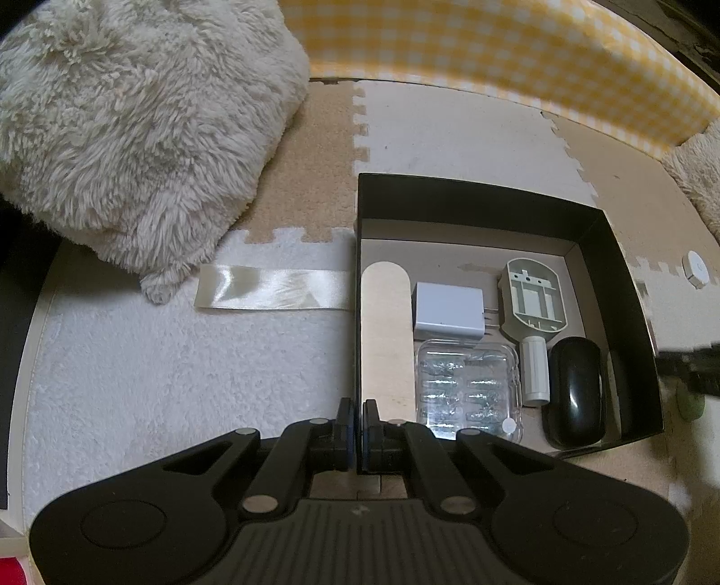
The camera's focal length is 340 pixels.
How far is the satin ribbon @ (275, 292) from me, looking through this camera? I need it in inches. 9.2 inches.
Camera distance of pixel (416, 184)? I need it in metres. 0.204 metres.
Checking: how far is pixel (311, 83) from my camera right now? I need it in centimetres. 36.7 centimetres.
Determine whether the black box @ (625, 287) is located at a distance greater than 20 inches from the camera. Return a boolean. False
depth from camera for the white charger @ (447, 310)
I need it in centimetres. 21.0 centimetres.
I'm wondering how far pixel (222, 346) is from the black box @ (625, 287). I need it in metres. 0.292 metres.
